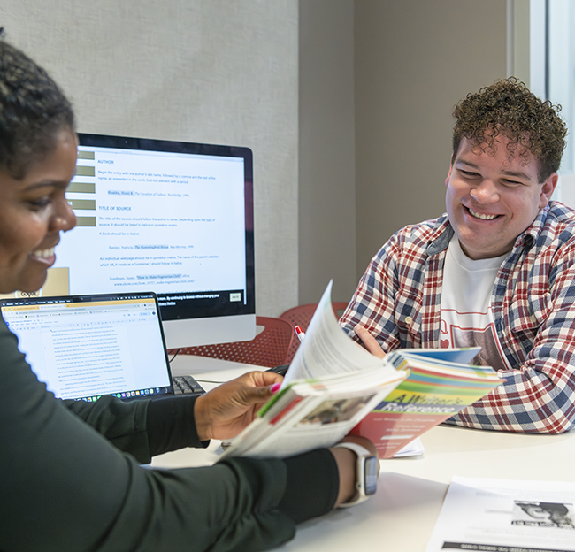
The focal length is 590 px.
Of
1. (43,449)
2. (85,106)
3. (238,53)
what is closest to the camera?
(43,449)

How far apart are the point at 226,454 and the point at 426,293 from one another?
955mm

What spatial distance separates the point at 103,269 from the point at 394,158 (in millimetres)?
2200

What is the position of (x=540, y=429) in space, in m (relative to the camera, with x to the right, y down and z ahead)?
(0.48, 0.29, 1.11)

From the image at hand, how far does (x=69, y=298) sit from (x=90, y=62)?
1512mm

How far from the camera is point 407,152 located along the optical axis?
124 inches

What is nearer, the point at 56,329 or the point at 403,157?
the point at 56,329

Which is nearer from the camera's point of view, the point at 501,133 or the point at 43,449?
the point at 43,449

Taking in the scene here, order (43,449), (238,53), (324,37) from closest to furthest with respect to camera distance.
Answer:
(43,449), (238,53), (324,37)

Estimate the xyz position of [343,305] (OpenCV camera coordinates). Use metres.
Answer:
(0.27, 0.14, 2.82)

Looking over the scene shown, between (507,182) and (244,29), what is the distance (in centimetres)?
188

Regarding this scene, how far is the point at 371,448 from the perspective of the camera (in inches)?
30.5

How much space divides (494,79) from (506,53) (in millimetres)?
120

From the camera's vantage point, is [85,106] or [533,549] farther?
[85,106]

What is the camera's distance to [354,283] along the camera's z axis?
139 inches

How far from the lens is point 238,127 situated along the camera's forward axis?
2779 millimetres

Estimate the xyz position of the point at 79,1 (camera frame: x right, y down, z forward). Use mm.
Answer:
(-826, -1088, 2320)

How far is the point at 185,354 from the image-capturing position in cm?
233

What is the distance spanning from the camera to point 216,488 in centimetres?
62

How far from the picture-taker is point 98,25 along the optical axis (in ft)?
7.77

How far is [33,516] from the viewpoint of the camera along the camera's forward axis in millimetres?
539

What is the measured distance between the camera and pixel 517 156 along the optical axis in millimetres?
1310

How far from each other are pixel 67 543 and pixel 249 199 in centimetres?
112
